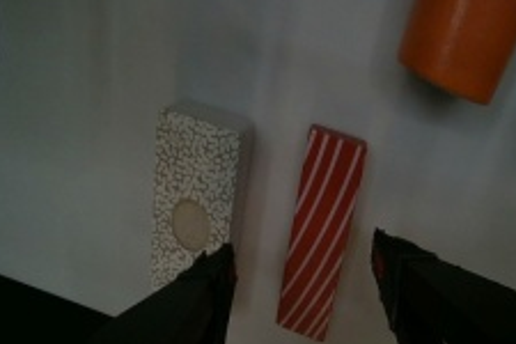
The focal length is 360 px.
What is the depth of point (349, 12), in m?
0.162
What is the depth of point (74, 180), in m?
0.218
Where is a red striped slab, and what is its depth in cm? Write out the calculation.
Location: (333, 161)
Edges: (293, 228), (345, 238)
Span in pixels = sqrt((345 - 293)^2 + (238 - 228)^2) = 53 px
Physical span: about 2.6 cm
Distance = focal length * physical span / span in pixels = 360 * 2.6 / 53 = 17.7 cm
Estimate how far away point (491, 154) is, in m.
0.164
